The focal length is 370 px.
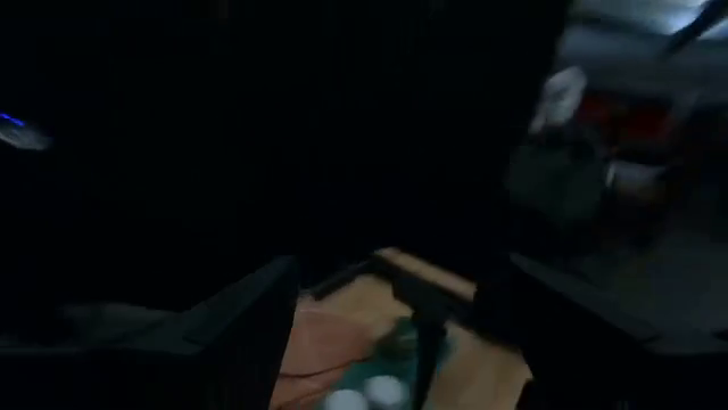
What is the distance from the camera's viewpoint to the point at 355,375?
54.3 centimetres

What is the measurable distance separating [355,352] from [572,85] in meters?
2.45

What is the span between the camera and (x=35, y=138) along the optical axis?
108.9 cm

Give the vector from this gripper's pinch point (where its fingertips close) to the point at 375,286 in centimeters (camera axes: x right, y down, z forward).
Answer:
(1.3, 17.2, 79.5)

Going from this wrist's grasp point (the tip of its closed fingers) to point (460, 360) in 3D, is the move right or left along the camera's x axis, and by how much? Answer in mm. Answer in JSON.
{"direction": "right", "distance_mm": 171}

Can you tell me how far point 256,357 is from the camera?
0.252ft

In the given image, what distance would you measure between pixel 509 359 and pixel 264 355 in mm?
773

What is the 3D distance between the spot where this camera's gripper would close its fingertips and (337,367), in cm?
54.9

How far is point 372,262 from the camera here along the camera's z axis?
984mm

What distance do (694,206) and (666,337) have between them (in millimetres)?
4560

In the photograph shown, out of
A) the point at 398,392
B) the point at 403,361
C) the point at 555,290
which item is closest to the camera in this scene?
the point at 555,290

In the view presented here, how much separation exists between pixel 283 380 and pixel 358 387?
0.12 meters

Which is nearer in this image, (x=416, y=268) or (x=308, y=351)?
(x=308, y=351)

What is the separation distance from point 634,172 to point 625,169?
53 millimetres

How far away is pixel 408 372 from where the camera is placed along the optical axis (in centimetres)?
58.8

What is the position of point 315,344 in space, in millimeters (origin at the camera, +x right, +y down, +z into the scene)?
(-90, 240, 648)

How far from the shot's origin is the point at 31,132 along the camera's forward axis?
1080mm

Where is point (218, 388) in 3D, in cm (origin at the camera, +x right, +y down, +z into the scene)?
(-2.5, 3.1, 6.2)

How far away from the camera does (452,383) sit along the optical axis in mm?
649

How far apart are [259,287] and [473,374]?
701 millimetres

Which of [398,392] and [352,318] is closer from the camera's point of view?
[398,392]

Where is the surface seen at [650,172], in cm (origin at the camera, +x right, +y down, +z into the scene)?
(176.9, -22.5, 227.0)

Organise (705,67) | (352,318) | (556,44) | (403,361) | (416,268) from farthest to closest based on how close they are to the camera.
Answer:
(705,67)
(556,44)
(416,268)
(352,318)
(403,361)

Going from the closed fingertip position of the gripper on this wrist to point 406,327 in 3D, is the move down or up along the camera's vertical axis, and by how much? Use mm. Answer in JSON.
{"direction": "down", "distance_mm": 174}

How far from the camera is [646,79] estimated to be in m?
3.73

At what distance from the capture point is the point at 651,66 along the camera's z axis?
371.7 centimetres

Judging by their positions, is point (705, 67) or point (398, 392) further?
point (705, 67)
